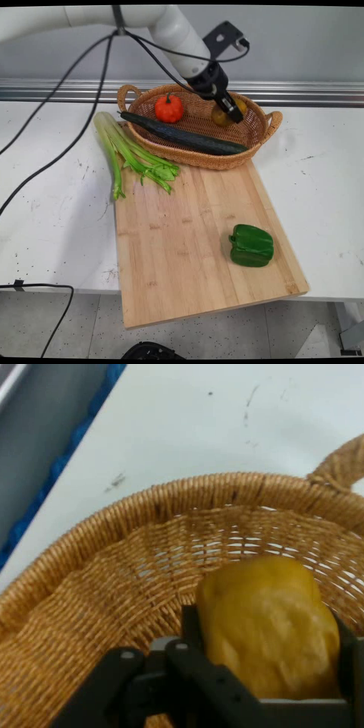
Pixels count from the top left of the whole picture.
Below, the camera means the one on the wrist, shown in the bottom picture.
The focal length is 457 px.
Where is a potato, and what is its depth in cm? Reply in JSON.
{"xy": [270, 625], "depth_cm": 14.6}
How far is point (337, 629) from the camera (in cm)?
15.0
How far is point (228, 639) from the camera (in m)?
0.15
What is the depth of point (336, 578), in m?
0.27
